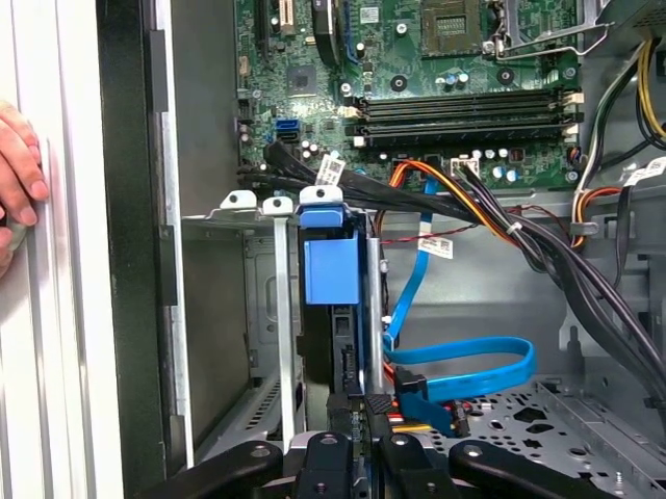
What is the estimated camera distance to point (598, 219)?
0.847 ft

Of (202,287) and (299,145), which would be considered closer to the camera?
(202,287)

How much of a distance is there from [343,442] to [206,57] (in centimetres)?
22.9

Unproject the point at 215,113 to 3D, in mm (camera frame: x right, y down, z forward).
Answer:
(-72, -89, 260)

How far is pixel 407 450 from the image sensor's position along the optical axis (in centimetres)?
10.9

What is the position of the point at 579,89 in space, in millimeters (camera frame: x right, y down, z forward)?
(168, -111, 277)

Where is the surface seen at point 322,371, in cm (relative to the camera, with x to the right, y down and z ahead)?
(-0.4, 5.0, 17.4)

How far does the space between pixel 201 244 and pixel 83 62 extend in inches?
9.08

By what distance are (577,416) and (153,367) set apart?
24.2 centimetres

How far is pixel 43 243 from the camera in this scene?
0.35m

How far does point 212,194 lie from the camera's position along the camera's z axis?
0.796ft

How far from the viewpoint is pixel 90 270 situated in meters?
0.35

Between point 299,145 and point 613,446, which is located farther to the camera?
point 299,145

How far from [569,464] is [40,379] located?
0.40 meters

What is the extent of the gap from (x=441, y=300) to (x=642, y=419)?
14.0cm

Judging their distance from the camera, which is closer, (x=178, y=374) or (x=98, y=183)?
(x=178, y=374)

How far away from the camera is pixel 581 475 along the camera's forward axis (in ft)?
0.65

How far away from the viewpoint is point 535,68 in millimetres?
289

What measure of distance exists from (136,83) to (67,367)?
0.981 ft

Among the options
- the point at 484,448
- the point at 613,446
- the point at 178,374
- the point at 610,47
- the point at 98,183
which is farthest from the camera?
the point at 98,183

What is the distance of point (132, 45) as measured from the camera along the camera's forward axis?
0.510ft

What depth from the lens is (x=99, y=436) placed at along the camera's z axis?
0.35 m

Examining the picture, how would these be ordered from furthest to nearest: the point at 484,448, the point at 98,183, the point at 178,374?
the point at 98,183, the point at 178,374, the point at 484,448
